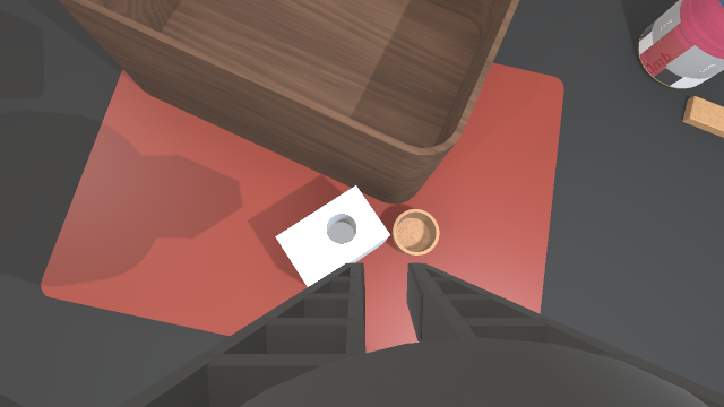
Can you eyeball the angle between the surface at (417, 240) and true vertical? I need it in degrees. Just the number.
90
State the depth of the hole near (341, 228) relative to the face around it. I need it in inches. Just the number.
1.2
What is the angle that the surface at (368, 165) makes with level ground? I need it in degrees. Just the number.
90
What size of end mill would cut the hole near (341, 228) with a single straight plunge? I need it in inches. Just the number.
0.8
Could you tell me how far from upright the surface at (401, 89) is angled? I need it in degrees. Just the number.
90
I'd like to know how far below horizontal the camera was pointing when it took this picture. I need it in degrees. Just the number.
77
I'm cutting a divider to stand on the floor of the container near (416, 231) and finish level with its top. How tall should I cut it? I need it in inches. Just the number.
0.6
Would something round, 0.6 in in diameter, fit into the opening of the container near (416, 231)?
yes
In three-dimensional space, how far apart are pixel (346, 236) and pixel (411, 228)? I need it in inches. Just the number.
2.0
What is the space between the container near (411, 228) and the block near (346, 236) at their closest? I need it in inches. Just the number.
0.3
